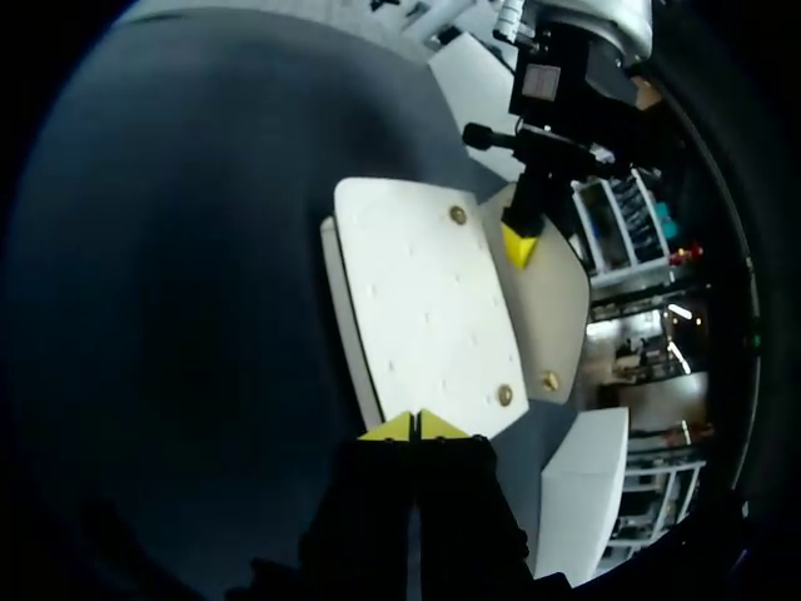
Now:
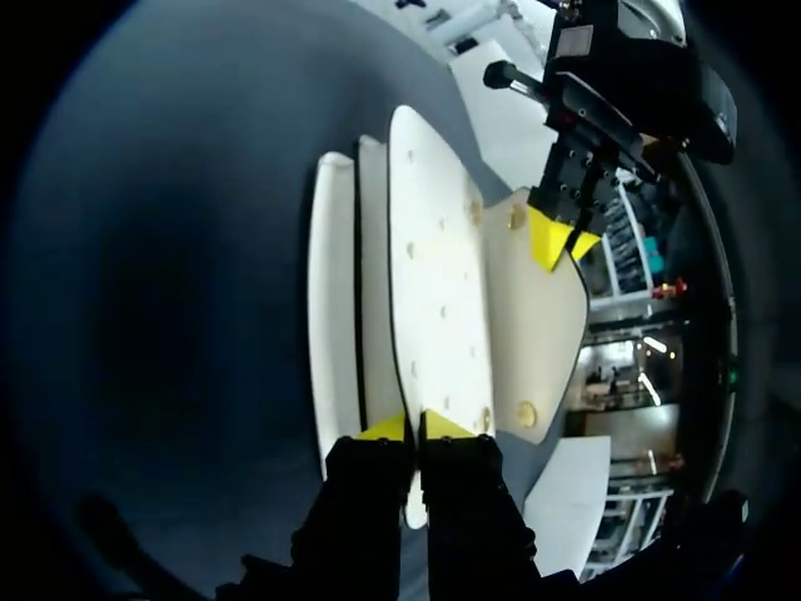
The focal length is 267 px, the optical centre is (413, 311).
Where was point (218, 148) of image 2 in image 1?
[226, 204]
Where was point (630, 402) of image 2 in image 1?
[660, 372]
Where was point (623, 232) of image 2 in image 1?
[634, 200]
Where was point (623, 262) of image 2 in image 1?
[637, 231]
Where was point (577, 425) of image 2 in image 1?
[611, 398]
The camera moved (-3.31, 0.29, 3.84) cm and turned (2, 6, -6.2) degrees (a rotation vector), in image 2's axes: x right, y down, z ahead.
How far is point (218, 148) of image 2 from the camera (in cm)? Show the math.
Same point in image 1: (226, 204)
Lens distortion: too large to triangulate
Depth by eye: about 9.6 cm
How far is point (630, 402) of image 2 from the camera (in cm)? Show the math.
Same point in image 1: (660, 372)
Lens distortion: too large to triangulate
Depth by eye: about 261.3 cm
